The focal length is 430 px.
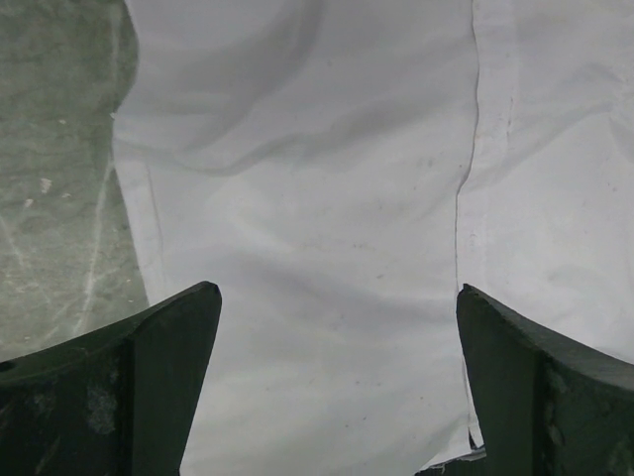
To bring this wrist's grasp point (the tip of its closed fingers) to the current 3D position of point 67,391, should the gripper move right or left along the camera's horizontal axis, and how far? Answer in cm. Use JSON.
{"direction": "left", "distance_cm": 4.8}

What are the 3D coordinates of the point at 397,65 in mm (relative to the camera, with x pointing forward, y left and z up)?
(241, -46, 98)

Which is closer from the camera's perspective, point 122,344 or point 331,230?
point 122,344

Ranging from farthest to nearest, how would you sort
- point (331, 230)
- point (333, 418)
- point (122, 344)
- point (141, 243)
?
point (333, 418), point (331, 230), point (141, 243), point (122, 344)

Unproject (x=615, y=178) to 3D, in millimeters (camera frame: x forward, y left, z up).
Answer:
(313, -233, 47)

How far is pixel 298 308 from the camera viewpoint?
0.907 ft

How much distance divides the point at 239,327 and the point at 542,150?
9.31 inches

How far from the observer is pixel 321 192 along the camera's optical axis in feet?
0.84

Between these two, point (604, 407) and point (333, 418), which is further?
point (333, 418)

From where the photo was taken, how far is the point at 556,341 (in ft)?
0.29

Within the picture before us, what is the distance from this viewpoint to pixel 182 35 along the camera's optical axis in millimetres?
218

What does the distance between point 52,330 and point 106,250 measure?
5.8cm

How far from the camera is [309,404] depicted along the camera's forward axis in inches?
11.99

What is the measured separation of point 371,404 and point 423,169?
180 millimetres

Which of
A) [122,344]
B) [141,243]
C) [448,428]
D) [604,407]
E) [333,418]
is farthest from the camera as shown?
[448,428]

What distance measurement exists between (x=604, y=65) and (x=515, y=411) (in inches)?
10.81

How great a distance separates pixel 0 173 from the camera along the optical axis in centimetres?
22.1

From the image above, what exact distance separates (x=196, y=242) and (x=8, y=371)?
0.545 feet

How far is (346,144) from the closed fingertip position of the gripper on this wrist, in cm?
12.2

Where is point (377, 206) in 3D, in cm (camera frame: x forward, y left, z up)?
(27.0, -3.9, 2.0)

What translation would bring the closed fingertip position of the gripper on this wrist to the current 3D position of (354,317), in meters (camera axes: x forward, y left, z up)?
(0.143, -0.019, -0.036)

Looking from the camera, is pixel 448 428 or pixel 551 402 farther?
pixel 448 428

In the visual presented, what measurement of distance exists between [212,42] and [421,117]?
12.3cm

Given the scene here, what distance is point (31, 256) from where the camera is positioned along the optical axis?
0.780 feet

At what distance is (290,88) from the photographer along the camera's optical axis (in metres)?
0.24

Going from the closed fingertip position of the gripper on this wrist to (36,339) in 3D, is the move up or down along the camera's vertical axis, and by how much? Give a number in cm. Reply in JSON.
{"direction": "down", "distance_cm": 3.9}

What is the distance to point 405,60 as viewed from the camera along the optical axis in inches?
9.48
